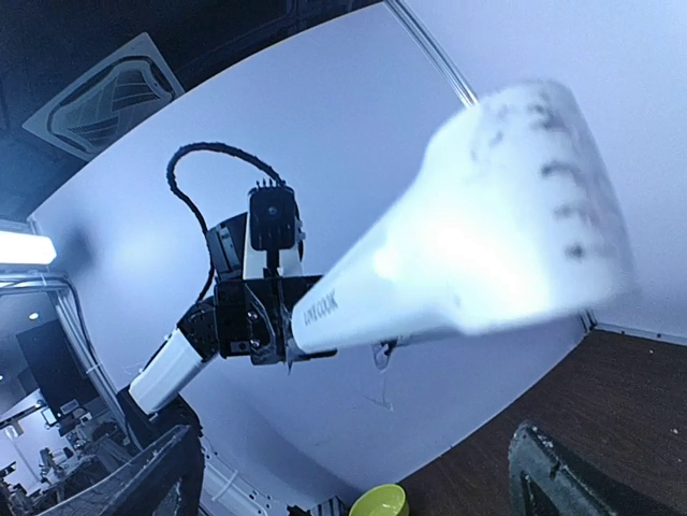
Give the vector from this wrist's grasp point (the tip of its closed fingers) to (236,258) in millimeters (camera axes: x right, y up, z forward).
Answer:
(-111, 52, 252)

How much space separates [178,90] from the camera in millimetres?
2193

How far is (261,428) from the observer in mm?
680

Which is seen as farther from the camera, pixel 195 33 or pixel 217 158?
pixel 195 33

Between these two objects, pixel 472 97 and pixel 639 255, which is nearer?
pixel 639 255

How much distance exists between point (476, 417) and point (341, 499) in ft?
1.158

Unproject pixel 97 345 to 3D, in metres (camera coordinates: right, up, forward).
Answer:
(-0.547, -0.195, 0.645)

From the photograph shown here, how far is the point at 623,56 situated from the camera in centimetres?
35.8

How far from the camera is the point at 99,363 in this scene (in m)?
0.640

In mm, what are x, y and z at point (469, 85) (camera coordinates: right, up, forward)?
(273, 385, 734)

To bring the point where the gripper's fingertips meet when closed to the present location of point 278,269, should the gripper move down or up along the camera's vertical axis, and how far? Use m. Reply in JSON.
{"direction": "up", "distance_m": 0.043}

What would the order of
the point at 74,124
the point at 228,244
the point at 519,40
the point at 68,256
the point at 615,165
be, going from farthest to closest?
1. the point at 74,124
2. the point at 68,256
3. the point at 519,40
4. the point at 615,165
5. the point at 228,244

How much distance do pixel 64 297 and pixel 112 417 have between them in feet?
1.039

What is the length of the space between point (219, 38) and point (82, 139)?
1.159 meters

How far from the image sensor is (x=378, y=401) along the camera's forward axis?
0.709 m

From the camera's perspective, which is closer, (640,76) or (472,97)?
(640,76)

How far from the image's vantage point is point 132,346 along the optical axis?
0.655m

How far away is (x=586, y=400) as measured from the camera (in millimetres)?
531

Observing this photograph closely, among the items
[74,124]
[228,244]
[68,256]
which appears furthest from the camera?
[74,124]

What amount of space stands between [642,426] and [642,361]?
16.3 cm

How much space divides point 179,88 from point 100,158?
74.99 inches

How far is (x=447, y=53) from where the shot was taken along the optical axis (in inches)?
28.85

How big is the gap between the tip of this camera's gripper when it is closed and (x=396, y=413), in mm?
685

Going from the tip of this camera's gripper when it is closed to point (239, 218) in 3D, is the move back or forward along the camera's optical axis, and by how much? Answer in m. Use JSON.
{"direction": "forward", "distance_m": 0.253}

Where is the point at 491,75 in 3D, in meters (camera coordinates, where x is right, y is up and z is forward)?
(0.294, 0.372, 0.653)

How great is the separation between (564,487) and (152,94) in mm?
2671

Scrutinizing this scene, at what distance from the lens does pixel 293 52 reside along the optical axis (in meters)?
0.711
